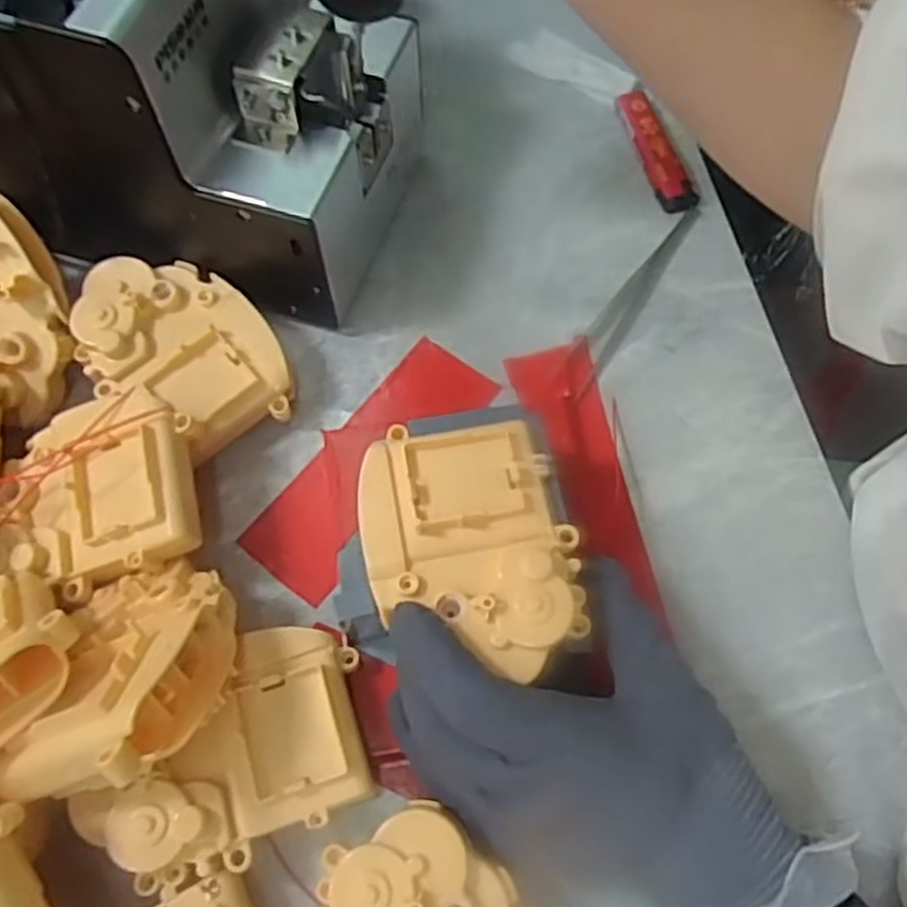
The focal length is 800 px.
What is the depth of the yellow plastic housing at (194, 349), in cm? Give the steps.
Endpoints: (86, 276), (288, 418)
Physical size ~ 11.2 cm
Size in pixels = sqrt((288 - 86)**2 + (418 - 276)**2) = 247 px
Depth = focal length * physical size / size in pixels = 800 * 11.2 / 247 = 36.3 cm
